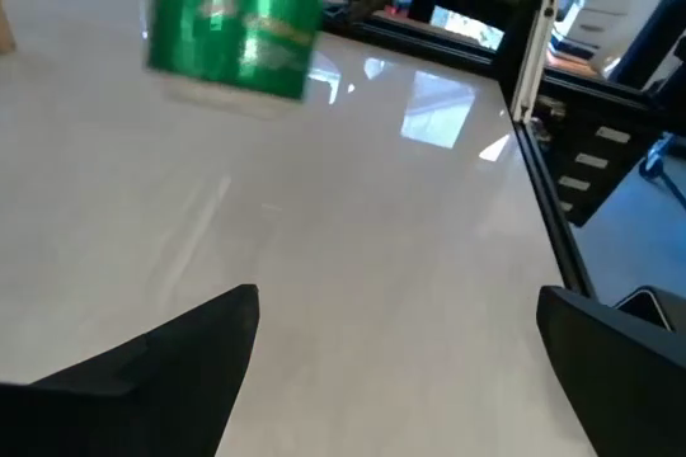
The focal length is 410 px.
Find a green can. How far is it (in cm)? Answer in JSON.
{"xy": [236, 43], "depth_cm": 13.9}
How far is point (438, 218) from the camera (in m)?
0.31
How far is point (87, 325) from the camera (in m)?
0.19
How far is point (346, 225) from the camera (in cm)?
28.0
